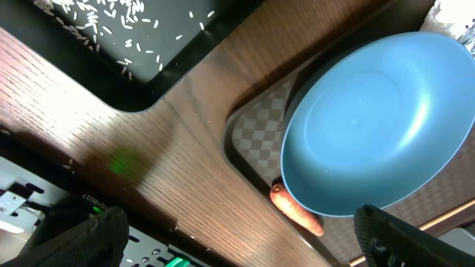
remaining fingertip advance to the small pale blue bowl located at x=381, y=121 (centimetres): 18.1
required vertical TCP shift to the black tray located at x=91, y=67, wrist frame (centimetres; count down as positive): -3.7
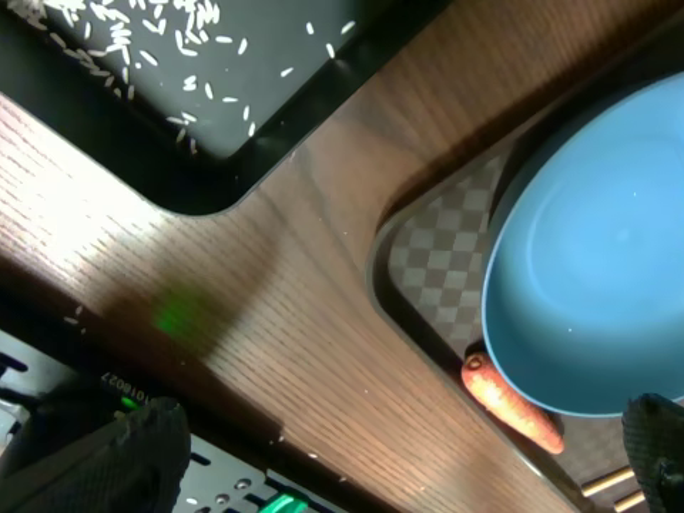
remaining fingertip advance to the small pale blue bowl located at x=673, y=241 (centimetres): 18.1
required vertical TCP shift to the black tray located at x=194, y=185, wrist frame (centimetres; count down as positive): -1.3
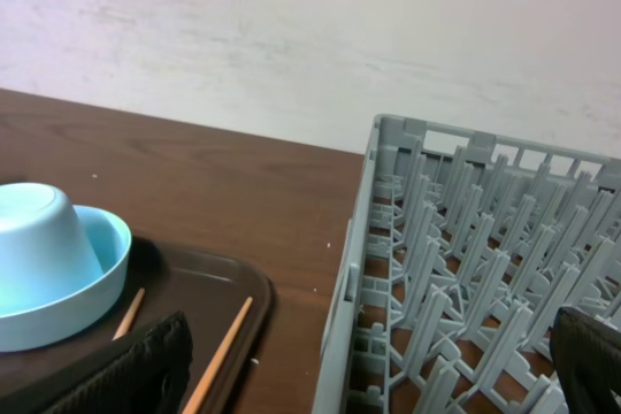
remaining fingertip advance to the chopstick located at x=208, y=377 (centimetres): 10.2
required vertical TCP shift to the chopstick located at x=208, y=377, wrist frame (centimetres; positive means down): 13.3
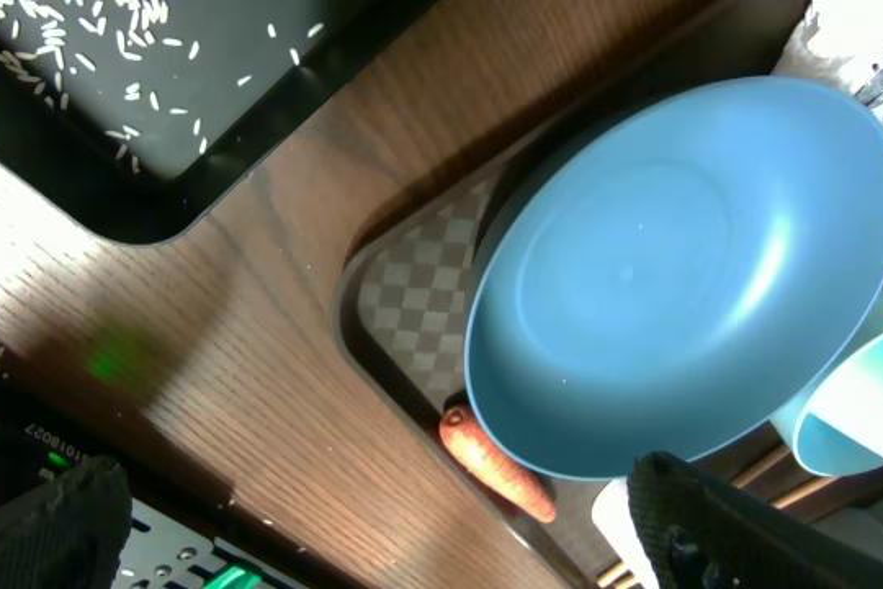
remaining fingertip advance to the cup (centimetres): 16.6
